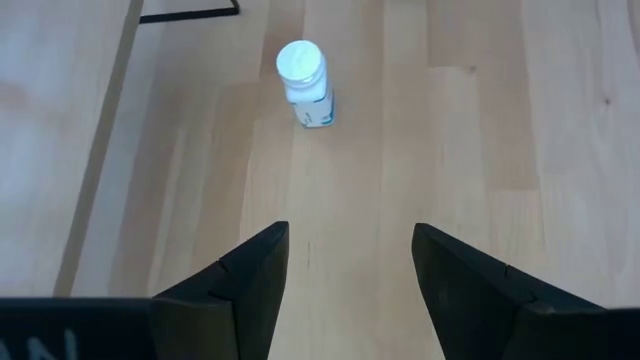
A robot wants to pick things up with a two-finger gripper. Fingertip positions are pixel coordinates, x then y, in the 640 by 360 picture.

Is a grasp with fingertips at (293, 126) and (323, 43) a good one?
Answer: Yes

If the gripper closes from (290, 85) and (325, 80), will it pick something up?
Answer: No

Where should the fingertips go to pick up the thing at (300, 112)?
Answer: [[276, 86], [339, 79]]

